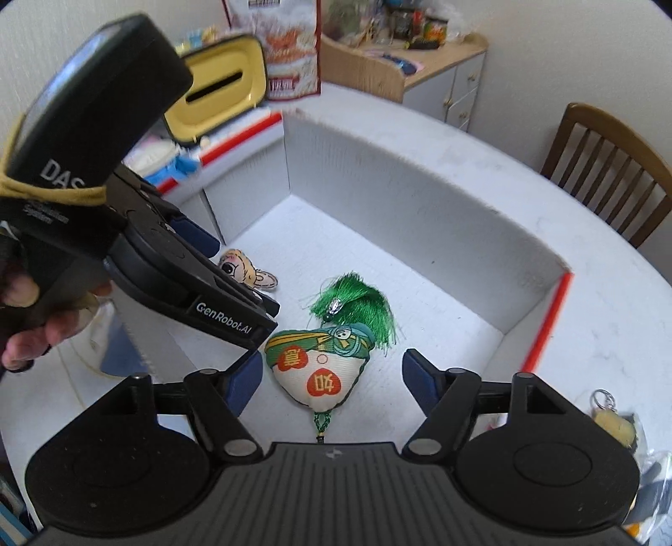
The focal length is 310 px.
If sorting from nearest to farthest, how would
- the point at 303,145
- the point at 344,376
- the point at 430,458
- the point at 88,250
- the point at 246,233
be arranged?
the point at 430,458 → the point at 88,250 → the point at 344,376 → the point at 303,145 → the point at 246,233

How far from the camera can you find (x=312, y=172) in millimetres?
283

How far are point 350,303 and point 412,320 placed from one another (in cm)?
5.7

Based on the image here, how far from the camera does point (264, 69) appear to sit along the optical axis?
1.280 feet

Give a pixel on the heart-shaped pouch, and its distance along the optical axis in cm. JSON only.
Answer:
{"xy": [321, 374], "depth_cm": 19.6}

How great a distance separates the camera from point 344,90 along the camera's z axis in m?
0.487

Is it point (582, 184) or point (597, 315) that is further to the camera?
point (582, 184)

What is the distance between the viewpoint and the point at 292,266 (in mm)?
289

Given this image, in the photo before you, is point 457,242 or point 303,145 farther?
point 303,145

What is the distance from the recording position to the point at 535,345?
137 millimetres

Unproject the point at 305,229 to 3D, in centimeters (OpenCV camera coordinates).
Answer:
(-2.6, -5.0, 31.1)

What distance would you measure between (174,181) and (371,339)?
195mm

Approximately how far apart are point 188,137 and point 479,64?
2.914ft

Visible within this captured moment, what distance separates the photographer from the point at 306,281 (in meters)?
0.281

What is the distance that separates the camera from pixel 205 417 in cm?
6.4

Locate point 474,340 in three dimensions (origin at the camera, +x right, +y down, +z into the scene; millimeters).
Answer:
(124, 53, 245)

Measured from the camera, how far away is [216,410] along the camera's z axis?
0.222 feet

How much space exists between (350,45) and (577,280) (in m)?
0.651
